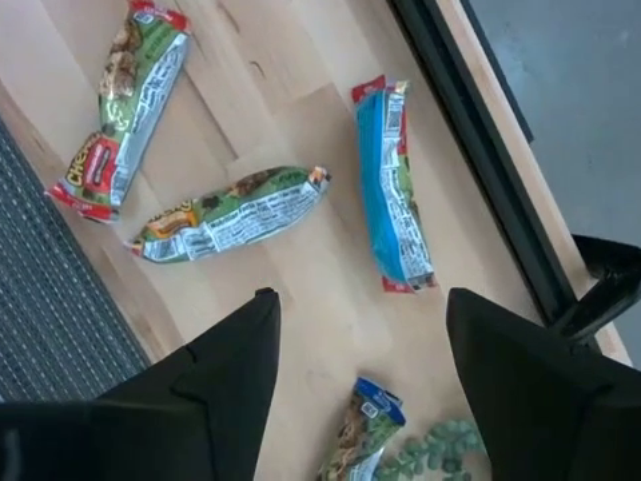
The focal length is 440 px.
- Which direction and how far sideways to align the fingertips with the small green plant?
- right by 0.058 metres
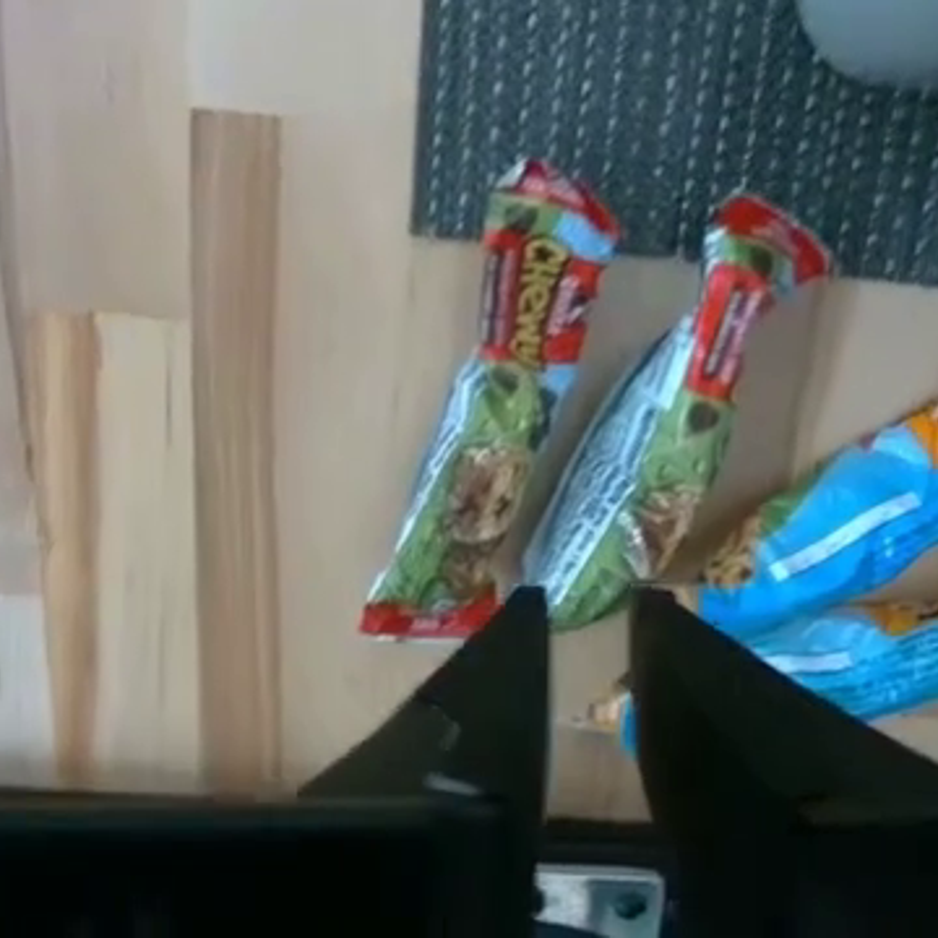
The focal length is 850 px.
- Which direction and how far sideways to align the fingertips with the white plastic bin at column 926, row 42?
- right by 0.065 metres
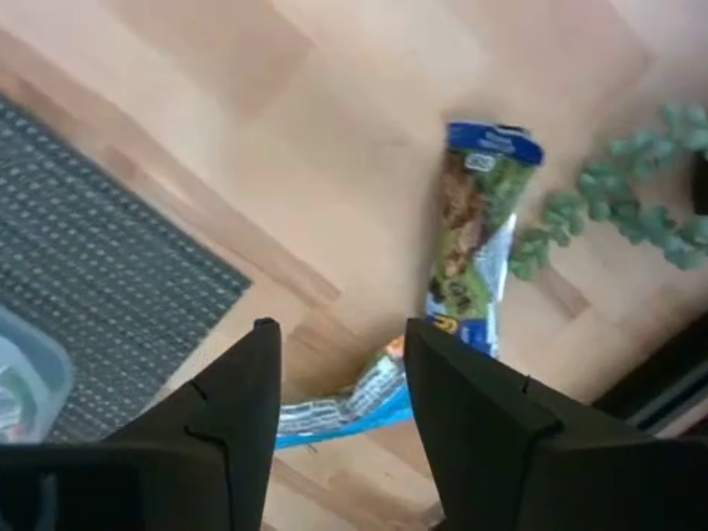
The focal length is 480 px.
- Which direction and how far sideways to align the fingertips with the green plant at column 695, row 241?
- right by 0.131 metres
